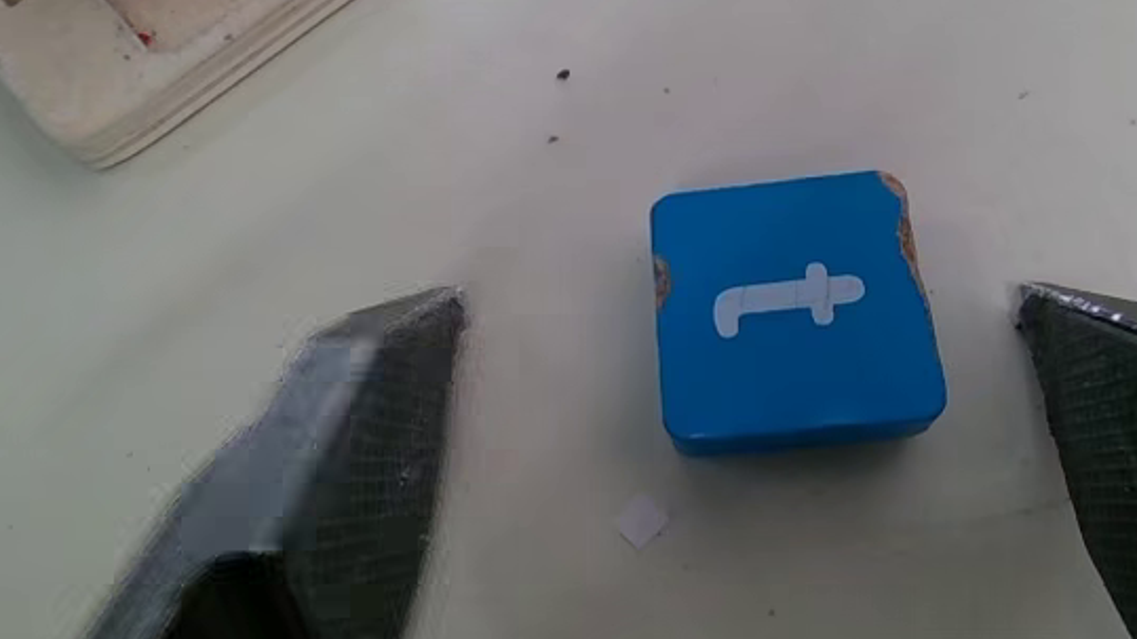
object width the blue block at x=796, y=332: 1.2 in
depth at the blue block at x=796, y=332: 3.5 in
